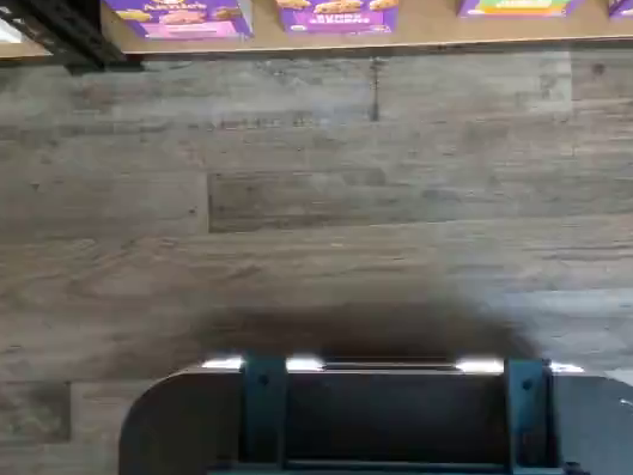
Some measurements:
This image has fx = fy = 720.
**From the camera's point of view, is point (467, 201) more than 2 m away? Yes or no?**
No

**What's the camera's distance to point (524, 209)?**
0.979 m

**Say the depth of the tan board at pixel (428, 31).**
0.930 m

